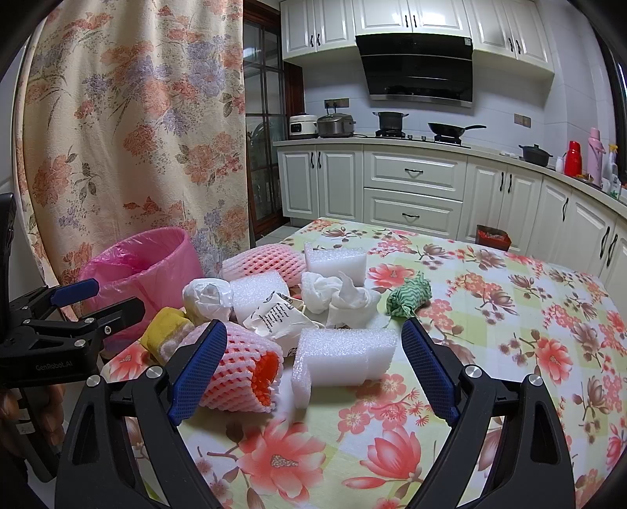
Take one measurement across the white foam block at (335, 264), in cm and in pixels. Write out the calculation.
True size ≈ 8.8 cm
Endpoints: (305, 261), (366, 268)
Apparent size = sqrt((366 - 305)^2 + (268 - 261)^2) = 61 px
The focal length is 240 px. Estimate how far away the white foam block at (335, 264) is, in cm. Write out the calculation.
Depth = focal length * true size / apparent size = 240 * 8.8 / 61 = 34.6 cm
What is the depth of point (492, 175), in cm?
120.3
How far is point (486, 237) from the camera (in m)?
1.23
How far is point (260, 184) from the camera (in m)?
2.06
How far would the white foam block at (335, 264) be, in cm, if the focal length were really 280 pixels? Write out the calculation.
Depth = focal length * true size / apparent size = 280 * 8.8 / 61 = 40.4 cm
